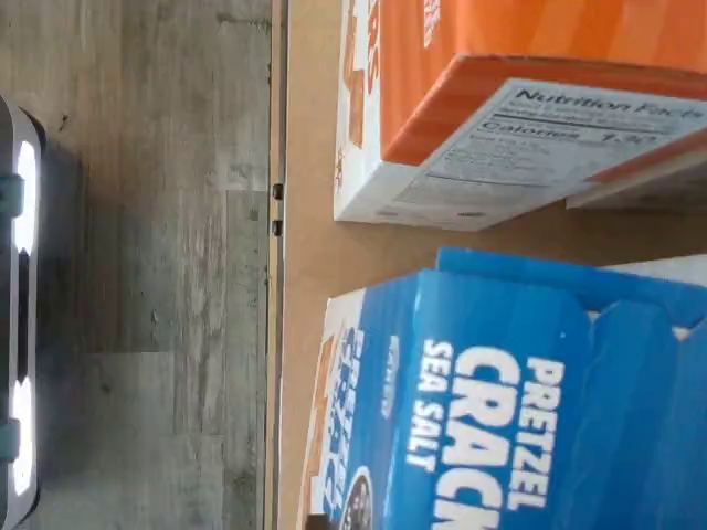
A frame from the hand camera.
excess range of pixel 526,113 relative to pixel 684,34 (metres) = 0.024
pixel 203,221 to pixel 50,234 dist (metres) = 0.222
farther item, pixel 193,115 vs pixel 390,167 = pixel 193,115
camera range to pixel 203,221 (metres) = 1.030
